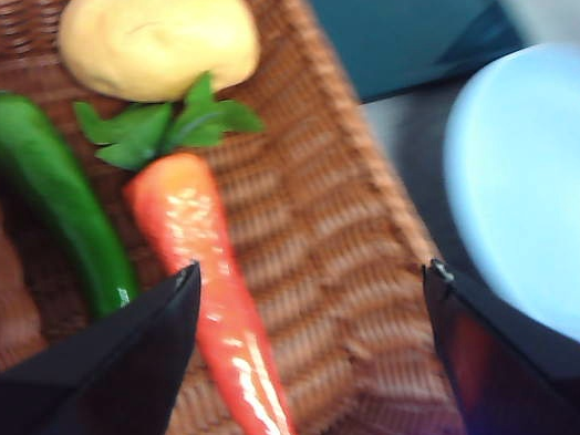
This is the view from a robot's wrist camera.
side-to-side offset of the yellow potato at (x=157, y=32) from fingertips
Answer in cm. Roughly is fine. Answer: Roughly 7 centimeters left.
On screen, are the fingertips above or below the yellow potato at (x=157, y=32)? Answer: In the image, the fingertips are below the yellow potato at (x=157, y=32).
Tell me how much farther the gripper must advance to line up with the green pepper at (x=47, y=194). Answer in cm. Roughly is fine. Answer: Approximately 8 centimeters.
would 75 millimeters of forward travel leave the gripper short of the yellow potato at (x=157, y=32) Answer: yep
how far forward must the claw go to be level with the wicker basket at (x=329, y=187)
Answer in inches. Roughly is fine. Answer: About 5 inches along the axis.
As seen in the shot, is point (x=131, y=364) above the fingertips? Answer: Nope.
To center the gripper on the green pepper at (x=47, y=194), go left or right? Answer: Left for the green pepper at (x=47, y=194).
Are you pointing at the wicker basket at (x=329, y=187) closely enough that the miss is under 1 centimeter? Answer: nope
